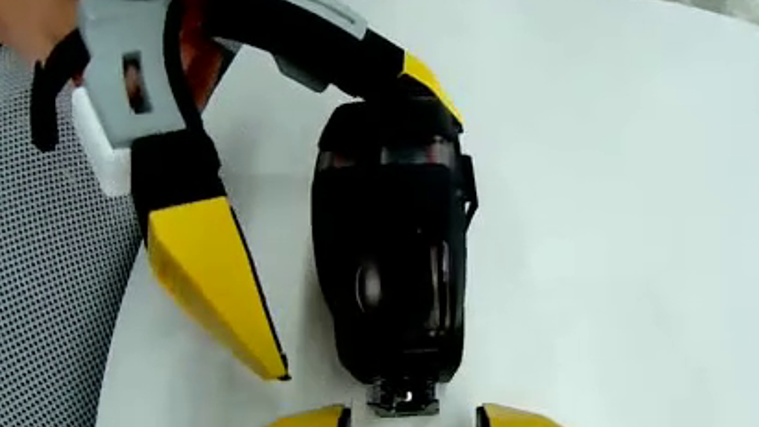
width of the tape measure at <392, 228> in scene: 0.047m
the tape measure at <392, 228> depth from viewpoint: 0.111m
